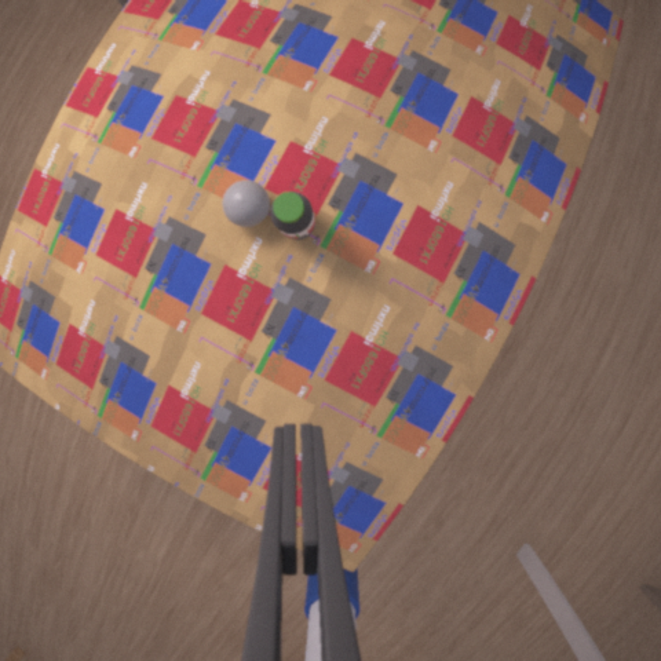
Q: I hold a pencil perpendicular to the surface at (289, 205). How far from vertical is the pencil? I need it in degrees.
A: 0
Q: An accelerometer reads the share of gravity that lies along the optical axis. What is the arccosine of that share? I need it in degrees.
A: 7
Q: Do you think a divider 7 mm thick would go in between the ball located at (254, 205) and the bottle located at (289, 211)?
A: yes
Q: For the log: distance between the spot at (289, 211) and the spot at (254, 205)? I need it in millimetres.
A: 79
